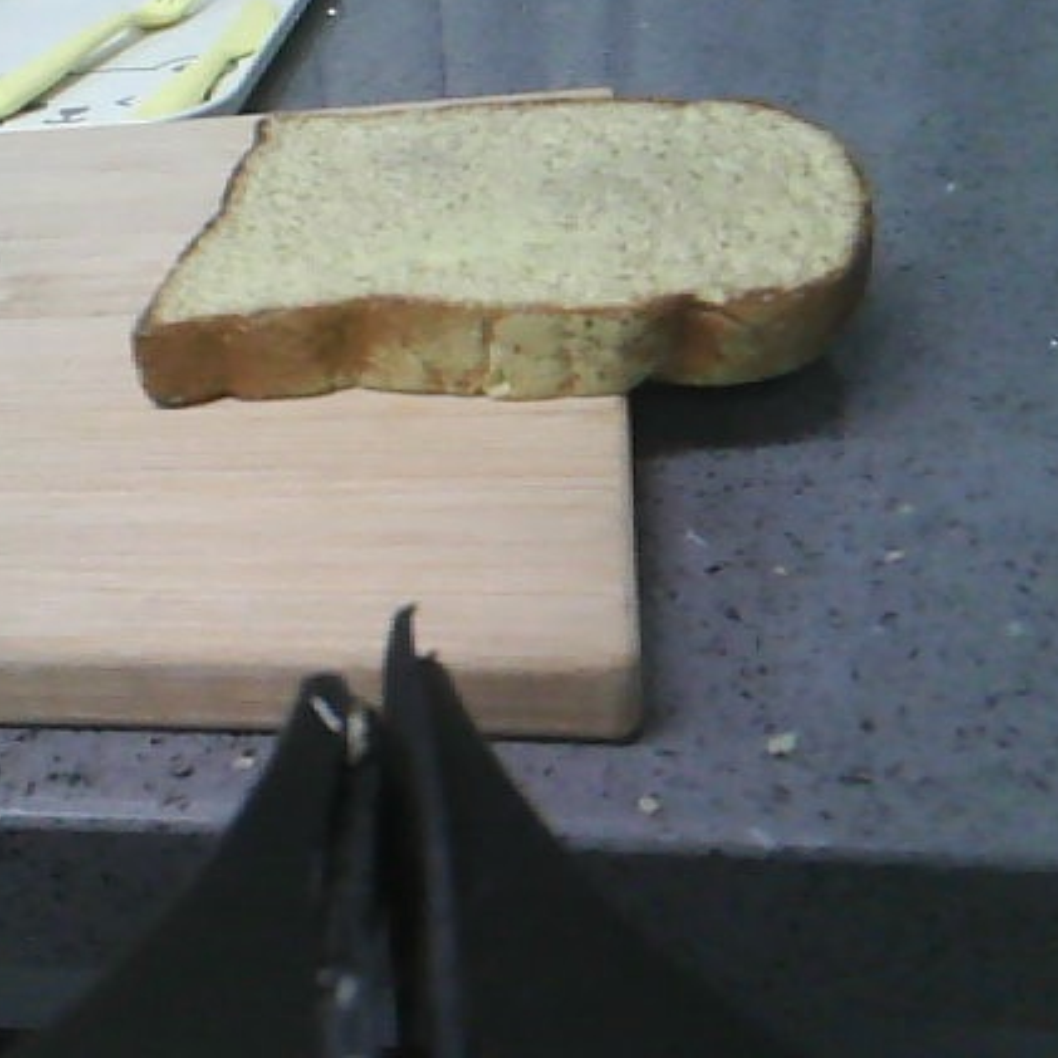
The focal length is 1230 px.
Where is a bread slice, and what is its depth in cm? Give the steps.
Location: (531, 247)
Opposite edges: (183, 254), (871, 244)
Size in the image = √((871 − 183)² + (254 − 244)²) = 688 px
Physical size ≈ 13.9 cm
Depth = focal length × physical size ÷ size in the image = 1230 × 13.9 ÷ 688 = 24.9 cm
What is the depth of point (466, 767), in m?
0.092
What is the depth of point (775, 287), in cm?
22.6
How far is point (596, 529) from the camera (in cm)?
20.1
